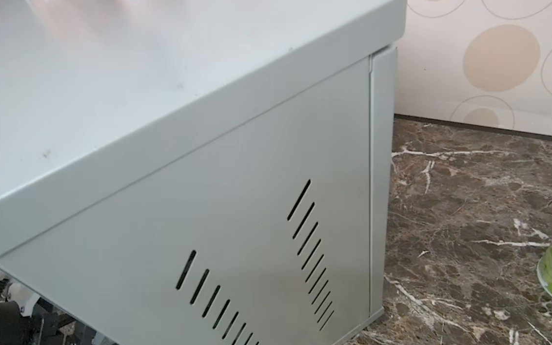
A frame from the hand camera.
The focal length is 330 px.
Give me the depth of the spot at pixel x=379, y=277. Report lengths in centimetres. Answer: 32.9 cm
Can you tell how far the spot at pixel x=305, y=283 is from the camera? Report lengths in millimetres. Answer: 263 mm
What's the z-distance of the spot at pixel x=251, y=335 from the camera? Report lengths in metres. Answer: 0.263 m
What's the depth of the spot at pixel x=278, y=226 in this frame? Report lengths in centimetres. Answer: 20.5 cm
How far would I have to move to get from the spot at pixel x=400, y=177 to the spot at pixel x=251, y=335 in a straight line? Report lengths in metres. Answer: 0.380 m
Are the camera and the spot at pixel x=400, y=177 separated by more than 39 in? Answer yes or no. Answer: No
